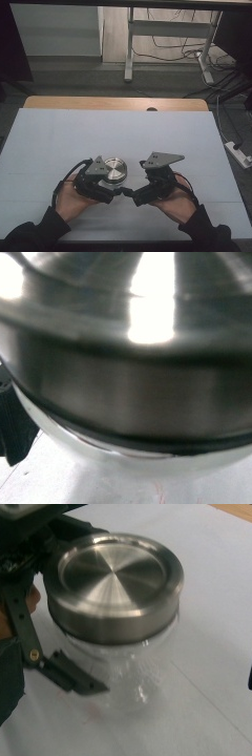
Q1. quick q: the spot at (37,701) farther from cam than the spot at (3,600)?
A1. Yes

Q2. What's the range from the camera to the spot at (140,697)? Tell me briefly.
A2. Depth: 22.4 cm.

Q3. Tell me the distance from the viewpoint to the spot at (238,545). Tell me briefly.
A3. Around 37.3 cm.

Q4. Tell me the distance between the camera and the spot at (6,660). Tell me briefly.
A4. About 7.4 cm.

Q5. What depth would a depth sensor at the camera report for the spot at (78,740)? Tell me briefly.
A5. Around 20.1 cm.

Q6. I want to know how far the spot at (182,660) is from the camera. Answer in a sentence.
A6. The camera is 24.7 cm from the spot at (182,660).

